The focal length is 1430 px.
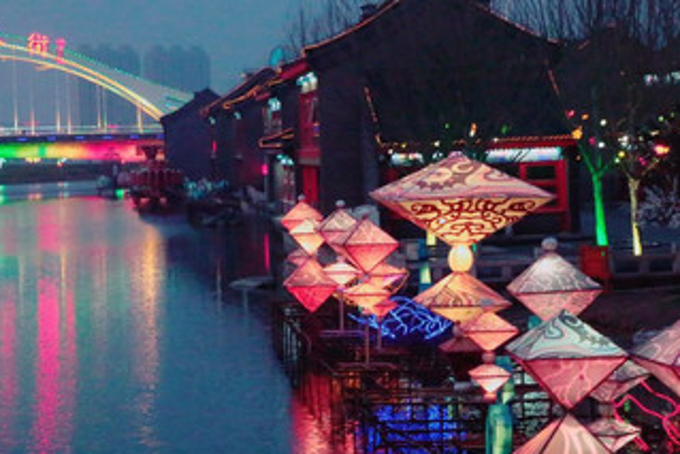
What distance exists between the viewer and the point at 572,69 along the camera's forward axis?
131 ft

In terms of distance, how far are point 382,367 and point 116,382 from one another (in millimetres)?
4799

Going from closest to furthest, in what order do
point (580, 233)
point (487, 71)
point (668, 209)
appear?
1. point (668, 209)
2. point (487, 71)
3. point (580, 233)

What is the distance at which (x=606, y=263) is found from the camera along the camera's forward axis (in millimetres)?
32493

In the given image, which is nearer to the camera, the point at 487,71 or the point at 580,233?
the point at 487,71

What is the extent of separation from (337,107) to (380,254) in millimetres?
24920

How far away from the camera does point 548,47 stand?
44.4 m

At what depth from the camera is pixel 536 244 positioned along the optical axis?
45382 mm

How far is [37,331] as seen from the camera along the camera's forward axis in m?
32.7

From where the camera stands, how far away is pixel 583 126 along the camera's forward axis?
38288 mm

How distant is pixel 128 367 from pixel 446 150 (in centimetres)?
1585

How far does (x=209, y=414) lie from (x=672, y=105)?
20.1 m

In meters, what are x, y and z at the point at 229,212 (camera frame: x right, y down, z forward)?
(-5.59, -0.75, 71.79)

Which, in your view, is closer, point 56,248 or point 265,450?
point 265,450

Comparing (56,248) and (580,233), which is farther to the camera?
(56,248)

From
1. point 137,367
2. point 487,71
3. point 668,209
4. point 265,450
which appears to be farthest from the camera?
point 487,71

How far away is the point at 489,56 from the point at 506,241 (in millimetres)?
6533

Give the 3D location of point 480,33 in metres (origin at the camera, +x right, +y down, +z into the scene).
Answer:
(4.17, -5.76, 42.52)

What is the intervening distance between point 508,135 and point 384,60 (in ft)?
19.4

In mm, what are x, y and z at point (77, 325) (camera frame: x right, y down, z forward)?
(-6211, 2333, 33610)

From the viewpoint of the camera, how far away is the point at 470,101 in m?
40.7

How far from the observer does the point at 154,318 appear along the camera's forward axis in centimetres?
3424

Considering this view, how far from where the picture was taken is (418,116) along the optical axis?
42073 millimetres
